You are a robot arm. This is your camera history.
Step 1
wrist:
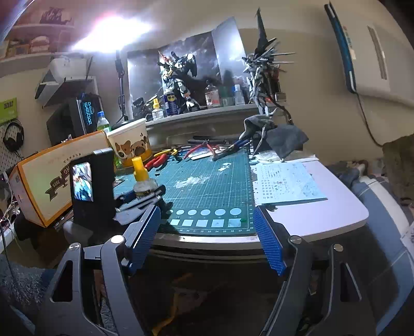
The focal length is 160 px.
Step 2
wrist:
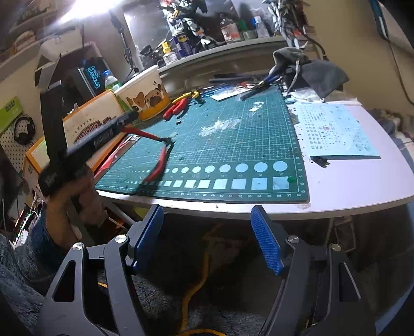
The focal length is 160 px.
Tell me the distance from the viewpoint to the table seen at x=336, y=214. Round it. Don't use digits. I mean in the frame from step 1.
sixteen centimetres
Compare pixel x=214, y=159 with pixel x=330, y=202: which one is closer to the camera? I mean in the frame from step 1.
pixel x=330, y=202
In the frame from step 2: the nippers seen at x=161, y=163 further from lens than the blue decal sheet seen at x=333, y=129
yep
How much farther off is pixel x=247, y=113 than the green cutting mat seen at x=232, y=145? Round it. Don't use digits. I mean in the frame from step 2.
seven centimetres
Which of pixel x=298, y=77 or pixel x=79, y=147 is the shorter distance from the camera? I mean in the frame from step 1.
pixel x=79, y=147
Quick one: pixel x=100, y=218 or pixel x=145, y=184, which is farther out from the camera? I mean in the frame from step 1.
pixel x=145, y=184
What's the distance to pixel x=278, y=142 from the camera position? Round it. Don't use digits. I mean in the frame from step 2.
twenty centimetres
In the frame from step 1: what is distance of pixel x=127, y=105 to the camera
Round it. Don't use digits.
sixty-eight centimetres
